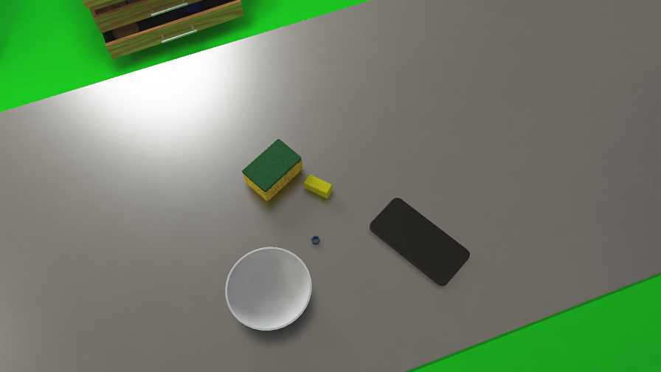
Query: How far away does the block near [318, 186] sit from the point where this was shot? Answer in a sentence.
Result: The camera's distance to the block near [318, 186] comes out to 1.101 m.
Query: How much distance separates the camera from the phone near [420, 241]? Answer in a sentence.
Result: From the lens, the phone near [420, 241] is about 1.064 m away.
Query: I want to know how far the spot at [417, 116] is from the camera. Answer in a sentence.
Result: From the lens, the spot at [417, 116] is about 1.184 m away.
